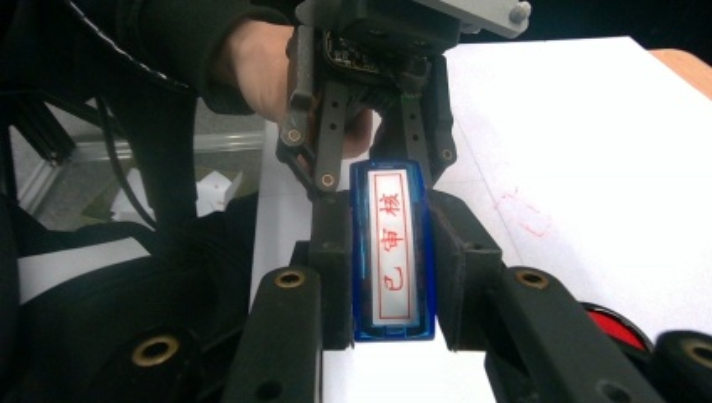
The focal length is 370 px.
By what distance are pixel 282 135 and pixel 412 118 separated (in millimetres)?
60

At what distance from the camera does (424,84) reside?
167 mm

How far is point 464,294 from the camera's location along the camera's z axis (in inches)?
2.99

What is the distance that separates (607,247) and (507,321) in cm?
27.4

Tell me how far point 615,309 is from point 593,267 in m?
0.03

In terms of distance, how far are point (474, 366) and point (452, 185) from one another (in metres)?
0.15

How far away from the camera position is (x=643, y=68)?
0.45m

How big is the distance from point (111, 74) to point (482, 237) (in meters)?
0.38

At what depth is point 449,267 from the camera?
8.0 centimetres

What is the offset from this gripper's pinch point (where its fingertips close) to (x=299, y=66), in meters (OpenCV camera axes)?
(-0.032, -0.061, 0.036)

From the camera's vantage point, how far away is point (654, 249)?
0.920ft

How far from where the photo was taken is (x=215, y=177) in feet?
3.91

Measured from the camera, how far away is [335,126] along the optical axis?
151mm

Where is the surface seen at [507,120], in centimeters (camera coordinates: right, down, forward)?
(16.0, -8.5, 38.2)

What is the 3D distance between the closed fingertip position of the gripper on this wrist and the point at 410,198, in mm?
22

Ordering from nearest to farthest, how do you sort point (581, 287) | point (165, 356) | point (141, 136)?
point (165, 356), point (581, 287), point (141, 136)

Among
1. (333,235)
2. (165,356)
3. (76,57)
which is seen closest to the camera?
(165,356)

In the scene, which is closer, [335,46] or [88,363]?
[335,46]

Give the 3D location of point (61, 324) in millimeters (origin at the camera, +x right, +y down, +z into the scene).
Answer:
(-179, 75, 220)

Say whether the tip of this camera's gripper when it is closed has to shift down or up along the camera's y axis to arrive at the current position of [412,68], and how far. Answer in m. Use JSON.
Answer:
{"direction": "up", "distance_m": 0.066}

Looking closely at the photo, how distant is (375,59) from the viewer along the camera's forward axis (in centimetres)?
16.0

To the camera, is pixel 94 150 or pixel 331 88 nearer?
pixel 331 88

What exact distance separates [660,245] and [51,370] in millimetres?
422

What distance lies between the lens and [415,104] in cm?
16.6

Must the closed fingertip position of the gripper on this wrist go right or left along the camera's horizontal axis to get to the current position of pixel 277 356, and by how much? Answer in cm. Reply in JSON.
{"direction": "left", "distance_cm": 2.0}

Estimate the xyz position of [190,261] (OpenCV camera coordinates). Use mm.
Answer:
(-150, 55, 330)
